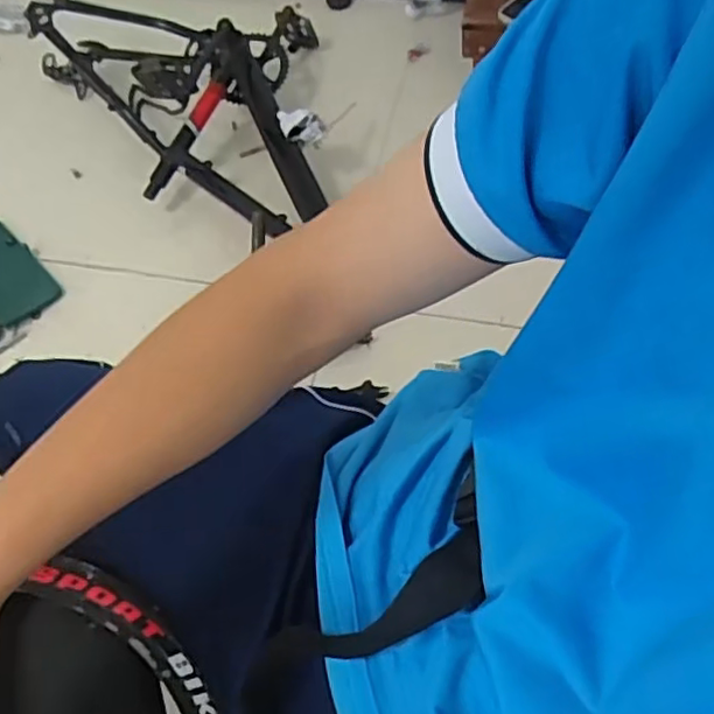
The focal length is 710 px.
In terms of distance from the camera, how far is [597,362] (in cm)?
28.5

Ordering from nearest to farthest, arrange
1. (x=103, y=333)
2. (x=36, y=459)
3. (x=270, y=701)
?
(x=36, y=459)
(x=270, y=701)
(x=103, y=333)

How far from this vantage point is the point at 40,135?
1.455m

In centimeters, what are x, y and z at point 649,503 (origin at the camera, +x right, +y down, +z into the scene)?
(11.7, 5.9, 27.2)

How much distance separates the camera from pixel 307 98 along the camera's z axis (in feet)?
4.997

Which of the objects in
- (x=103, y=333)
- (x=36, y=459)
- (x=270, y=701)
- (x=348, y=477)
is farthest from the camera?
(x=103, y=333)

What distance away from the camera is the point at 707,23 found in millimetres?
205

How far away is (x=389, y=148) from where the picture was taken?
1425mm

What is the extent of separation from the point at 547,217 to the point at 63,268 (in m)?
1.199

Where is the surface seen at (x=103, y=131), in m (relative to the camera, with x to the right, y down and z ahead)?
(-0.485, -0.434, 1.428)

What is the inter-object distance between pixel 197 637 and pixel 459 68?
1.249 m

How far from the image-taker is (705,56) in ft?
0.679

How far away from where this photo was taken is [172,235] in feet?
4.360

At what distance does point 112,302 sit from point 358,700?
1.016m

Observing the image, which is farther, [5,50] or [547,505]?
[5,50]

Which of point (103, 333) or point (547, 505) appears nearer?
point (547, 505)

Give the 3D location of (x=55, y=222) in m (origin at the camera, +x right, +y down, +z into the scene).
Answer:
(-0.549, -0.246, 1.363)

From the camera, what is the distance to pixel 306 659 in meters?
0.433

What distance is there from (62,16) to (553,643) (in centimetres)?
139.7

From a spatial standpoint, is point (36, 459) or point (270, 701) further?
point (270, 701)

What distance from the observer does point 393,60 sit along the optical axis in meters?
1.526

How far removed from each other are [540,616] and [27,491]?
0.260 m

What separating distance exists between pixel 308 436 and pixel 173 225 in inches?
34.03
